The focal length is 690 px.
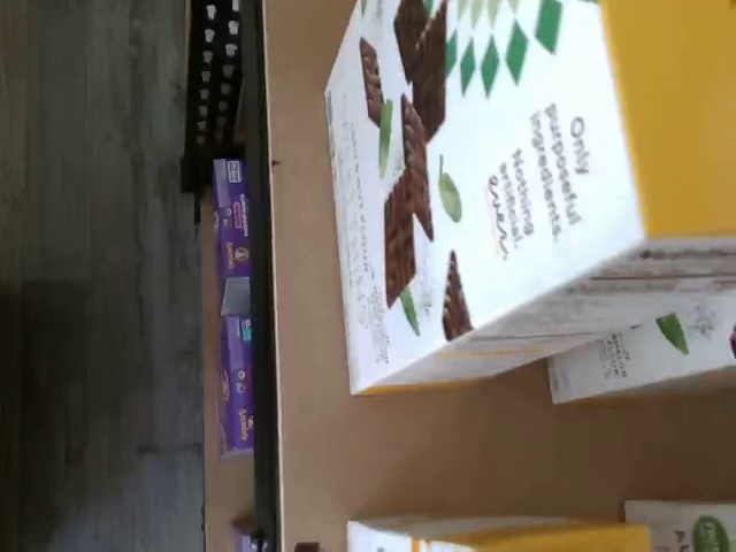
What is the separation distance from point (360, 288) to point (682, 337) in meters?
0.114

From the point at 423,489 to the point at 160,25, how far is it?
3.408 ft

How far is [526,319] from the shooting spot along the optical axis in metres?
0.160

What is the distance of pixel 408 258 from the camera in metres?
0.208

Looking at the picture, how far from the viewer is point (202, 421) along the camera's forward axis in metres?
0.962

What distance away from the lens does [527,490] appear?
0.296 meters

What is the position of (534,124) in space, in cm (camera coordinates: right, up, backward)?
(3.1, 3.2, -13.6)

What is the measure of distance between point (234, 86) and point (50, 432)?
1.669 feet

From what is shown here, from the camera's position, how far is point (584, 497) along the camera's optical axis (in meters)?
0.302

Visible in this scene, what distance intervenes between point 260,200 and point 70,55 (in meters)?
0.895

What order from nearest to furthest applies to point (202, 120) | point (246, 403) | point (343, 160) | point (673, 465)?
point (343, 160) → point (673, 465) → point (246, 403) → point (202, 120)

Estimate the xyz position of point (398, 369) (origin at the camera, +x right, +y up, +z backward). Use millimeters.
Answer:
(7, -27, -227)

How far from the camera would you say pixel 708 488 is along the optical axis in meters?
0.317

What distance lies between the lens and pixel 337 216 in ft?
1.004

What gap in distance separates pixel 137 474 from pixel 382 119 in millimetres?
819

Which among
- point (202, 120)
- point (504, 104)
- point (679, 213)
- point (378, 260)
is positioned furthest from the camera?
point (202, 120)

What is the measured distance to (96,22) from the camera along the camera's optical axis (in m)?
1.090

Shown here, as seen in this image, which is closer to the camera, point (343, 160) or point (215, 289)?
point (343, 160)

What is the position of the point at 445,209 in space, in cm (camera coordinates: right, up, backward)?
(1.8, 2.0, -17.9)

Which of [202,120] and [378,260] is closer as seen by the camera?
[378,260]

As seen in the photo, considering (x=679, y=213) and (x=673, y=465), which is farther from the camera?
(x=673, y=465)

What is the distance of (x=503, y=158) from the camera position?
148mm

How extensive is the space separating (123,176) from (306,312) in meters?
0.832
